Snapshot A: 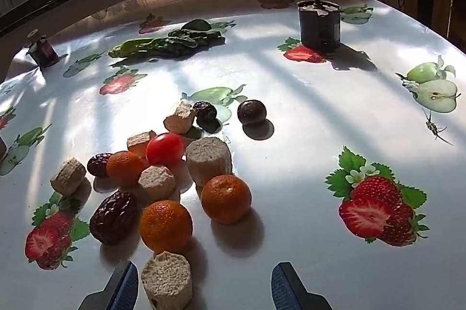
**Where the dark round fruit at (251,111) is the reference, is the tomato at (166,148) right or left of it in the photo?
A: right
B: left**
B

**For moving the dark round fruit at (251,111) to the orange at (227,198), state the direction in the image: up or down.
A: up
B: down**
B

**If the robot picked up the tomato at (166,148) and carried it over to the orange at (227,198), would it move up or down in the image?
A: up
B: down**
B

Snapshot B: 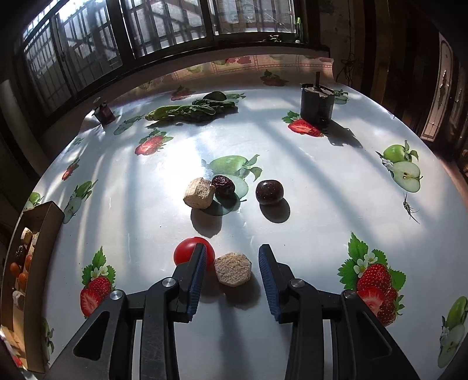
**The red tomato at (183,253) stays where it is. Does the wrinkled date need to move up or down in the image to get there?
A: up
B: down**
B

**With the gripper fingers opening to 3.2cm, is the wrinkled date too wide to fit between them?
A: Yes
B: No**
B

